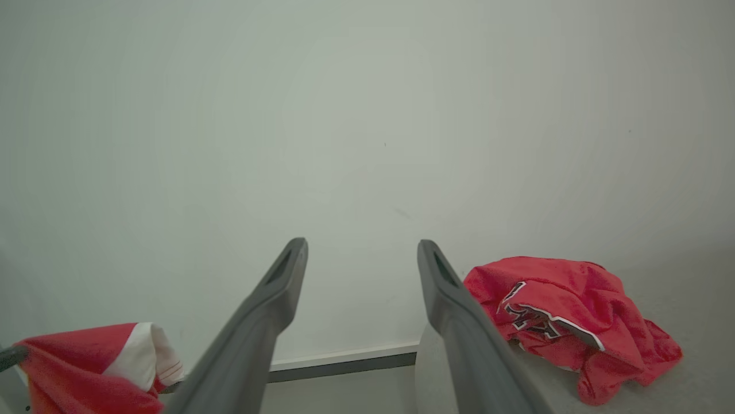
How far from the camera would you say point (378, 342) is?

773 millimetres

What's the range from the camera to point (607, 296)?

266 millimetres

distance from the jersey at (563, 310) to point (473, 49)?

533 millimetres

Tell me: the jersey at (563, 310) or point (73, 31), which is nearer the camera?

The jersey at (563, 310)

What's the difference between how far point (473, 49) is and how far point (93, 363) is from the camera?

341 millimetres

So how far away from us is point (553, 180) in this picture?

635 millimetres

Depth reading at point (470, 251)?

691 millimetres

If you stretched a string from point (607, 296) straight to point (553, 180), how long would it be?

453 millimetres

